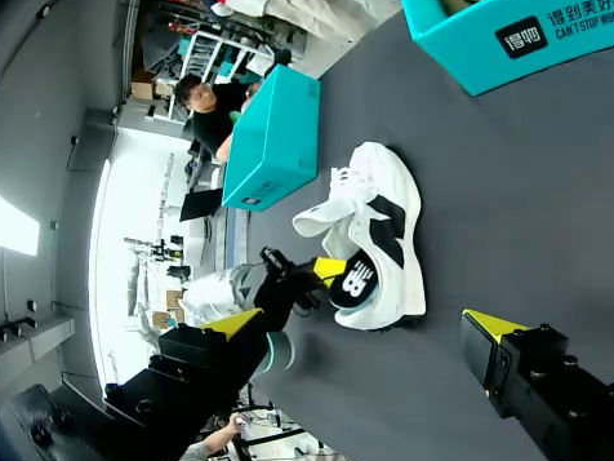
Between point (159,317) and the shoe located at (385,238), the more distant from the lens is point (159,317).
Point (302,105) is at a depth of 639 millimetres.
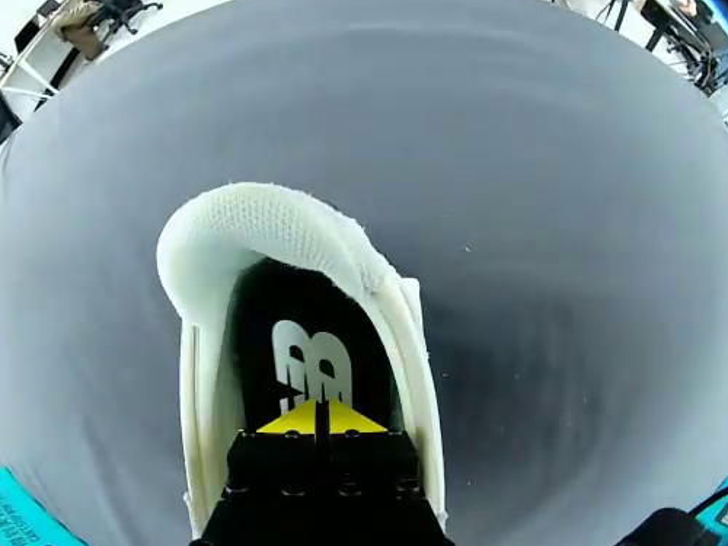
Between point (105,73) and point (520,95), the more distant from the lens is point (105,73).
Point (471,38) is at a depth of 202 millimetres.
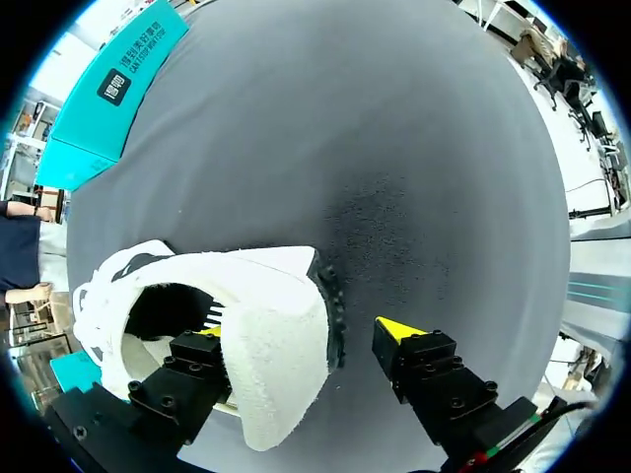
Between point (182,234) and point (253,384), the more distant from the lens is point (182,234).
Point (453,264) is at a depth of 140 millimetres.
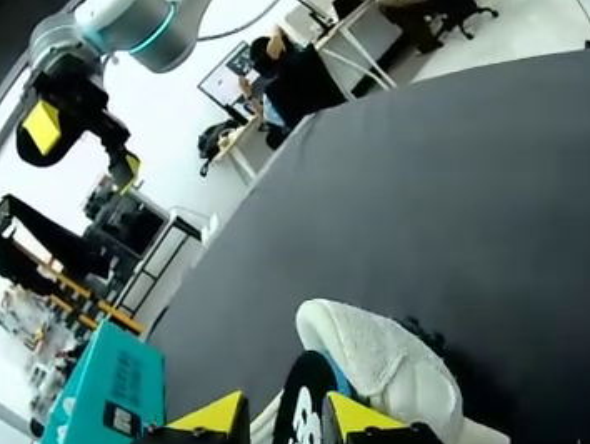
Between the white fabric sneaker located at (405,363) and point (329,15), the more distant from the lens is point (329,15).
The dark grey cloth table located at (559,237) is at a depth of 177 millimetres.
